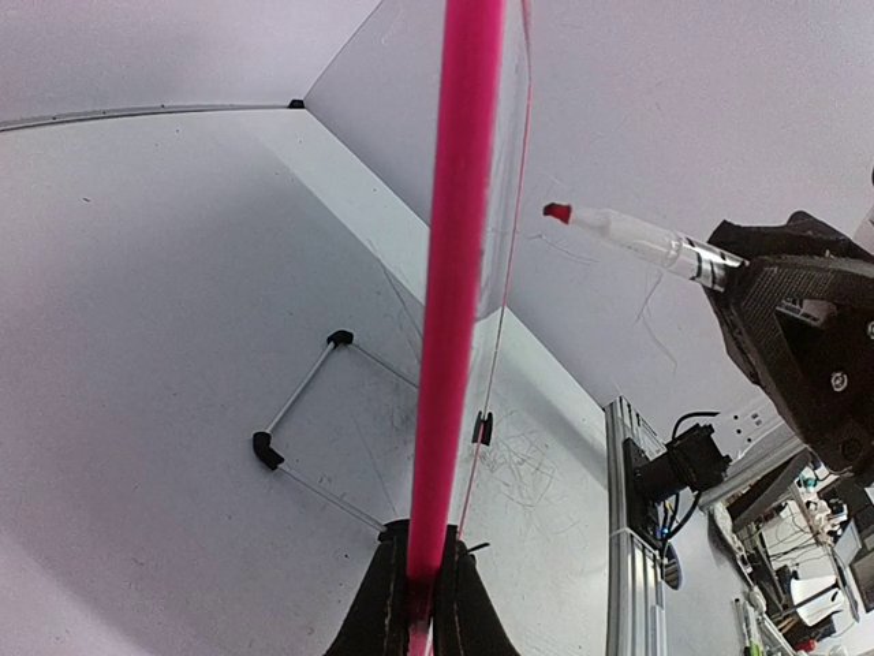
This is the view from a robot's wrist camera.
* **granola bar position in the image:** not visible
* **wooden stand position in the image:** not in the image
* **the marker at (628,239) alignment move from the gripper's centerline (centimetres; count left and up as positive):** -4.3, +6.3
